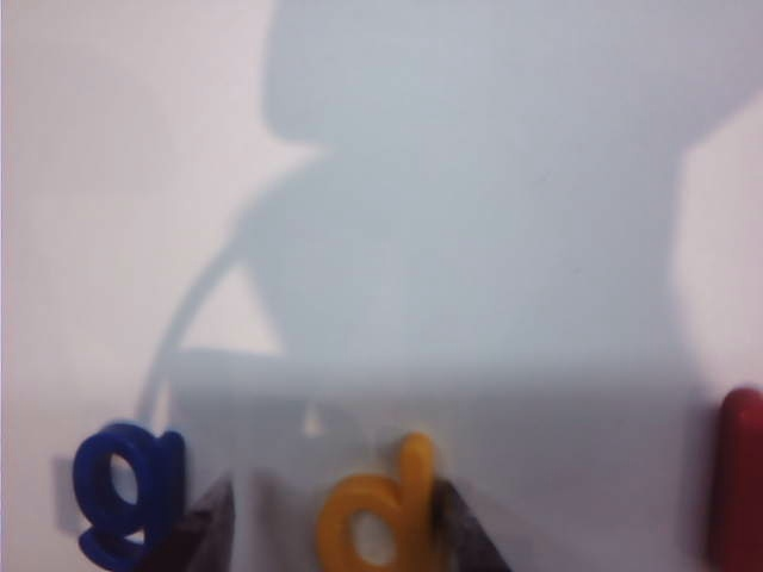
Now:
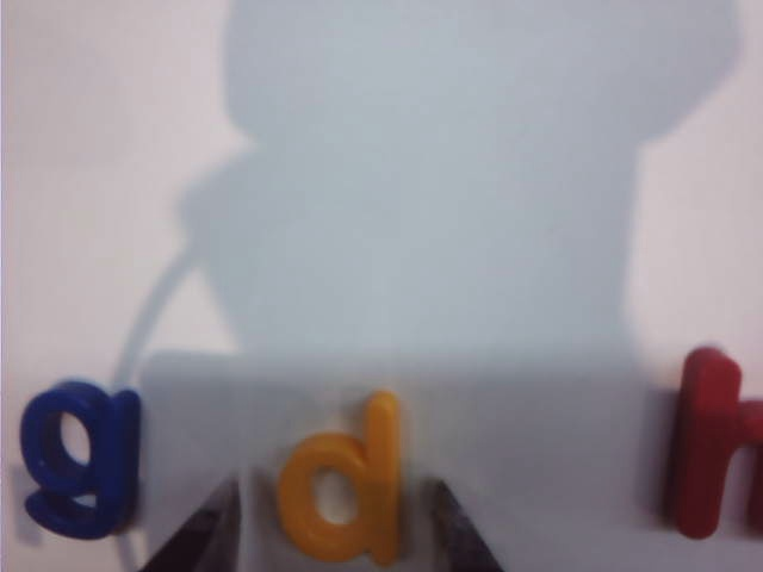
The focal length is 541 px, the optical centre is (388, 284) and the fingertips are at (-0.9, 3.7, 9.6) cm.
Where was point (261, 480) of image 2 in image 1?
[301, 517]
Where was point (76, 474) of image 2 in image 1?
[124, 512]
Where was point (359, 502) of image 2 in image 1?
[396, 543]
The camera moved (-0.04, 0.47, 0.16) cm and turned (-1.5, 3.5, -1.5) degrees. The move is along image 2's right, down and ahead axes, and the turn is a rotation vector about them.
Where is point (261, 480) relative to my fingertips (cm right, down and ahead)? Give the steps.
In image 1: (301, 517)
Lens distortion: small
With the camera's turn undone = (301, 517) rotated by (1.5, -3.5, 1.5) degrees = (262, 500)
Shift in y = 500 - 480 = 20 px
Pixels from centre = 500 - 284 = 216 px
Depth = (focal length * move down - pixels from centre * move ahead) / shift = (541 * 0.47 - 216 * 0.16) / 20 = (254.27 - 34.56) / 20 = 219.71 / 20 = 11.0 cm
Right of the camera = (x - centre x) * depth / focal length = (261 - 388) * 11.0 / 541 = -2.6 cm
Down from the camera = (y - centre y) * depth / focal length = (480 - 284) * 11.0 / 541 = 4.0 cm
Offset = (right, down, depth) - fingertips = (-2.6, 4.0, 11.0) - (-0.9, 3.7, 9.6) = (-1.7, 0.3, 1.4) cm
Between the fingers? maybe
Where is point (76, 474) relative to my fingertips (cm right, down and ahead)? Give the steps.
In image 1: (124, 512)
Lens distortion: small
With the camera's turn undone = (124, 512) rotated by (1.5, -3.5, 1.5) degrees = (79, 495)
Shift in y = 495 - 474 = 21 px
Pixels from centre = 495 - 284 = 211 px
Depth = (focal length * move down - pixels from centre * move ahead) / shift = (541 * 0.47 - 211 * 0.16) / 21 = (254.27 - 33.76) / 21 = 220.51 / 21 = 10.5 cm
Right of the camera = (x - centre x) * depth / focal length = (76 - 388) * 10.5 / 541 = -6.1 cm
Down from the camera = (y - centre y) * depth / focal length = (474 - 284) * 10.5 / 541 = 3.7 cm
Offset = (right, down, depth) - fingertips = (-6.1, 3.7, 10.5) - (-0.9, 3.7, 9.6) = (-5.2, 0.0, 0.9) cm
Between the fingers? no
